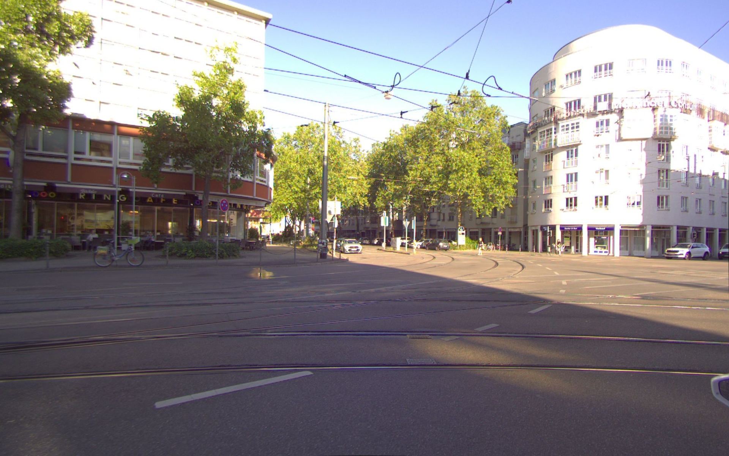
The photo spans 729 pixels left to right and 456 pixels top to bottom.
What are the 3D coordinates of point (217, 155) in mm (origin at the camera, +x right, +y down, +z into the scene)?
(-9103, -4382, 22700)

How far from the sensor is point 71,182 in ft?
74.9

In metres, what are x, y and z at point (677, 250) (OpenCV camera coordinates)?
(30.34, 1.88, 36.51)

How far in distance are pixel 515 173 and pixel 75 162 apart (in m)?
55.6

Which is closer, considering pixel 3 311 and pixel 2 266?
pixel 3 311

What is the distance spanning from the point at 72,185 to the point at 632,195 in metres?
50.6

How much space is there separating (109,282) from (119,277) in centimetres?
103

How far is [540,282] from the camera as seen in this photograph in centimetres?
1201

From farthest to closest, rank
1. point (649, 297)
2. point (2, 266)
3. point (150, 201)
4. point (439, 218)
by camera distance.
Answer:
point (439, 218), point (150, 201), point (2, 266), point (649, 297)

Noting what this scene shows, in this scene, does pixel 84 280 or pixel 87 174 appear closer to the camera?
pixel 84 280

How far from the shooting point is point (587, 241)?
45265mm

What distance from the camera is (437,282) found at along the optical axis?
37.8 feet

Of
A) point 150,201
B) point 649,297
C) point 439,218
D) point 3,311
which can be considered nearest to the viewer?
point 3,311

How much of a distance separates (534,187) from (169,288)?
48.4 metres

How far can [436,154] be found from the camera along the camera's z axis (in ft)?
172

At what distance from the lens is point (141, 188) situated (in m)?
24.3

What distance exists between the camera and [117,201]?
82.4ft

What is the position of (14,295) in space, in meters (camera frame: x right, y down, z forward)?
(-7.66, 1.36, 8.13)

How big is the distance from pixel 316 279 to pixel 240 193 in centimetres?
1861

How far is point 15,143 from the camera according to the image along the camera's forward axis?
712 inches

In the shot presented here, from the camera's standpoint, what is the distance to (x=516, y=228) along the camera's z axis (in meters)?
63.2

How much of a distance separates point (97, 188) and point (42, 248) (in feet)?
20.8
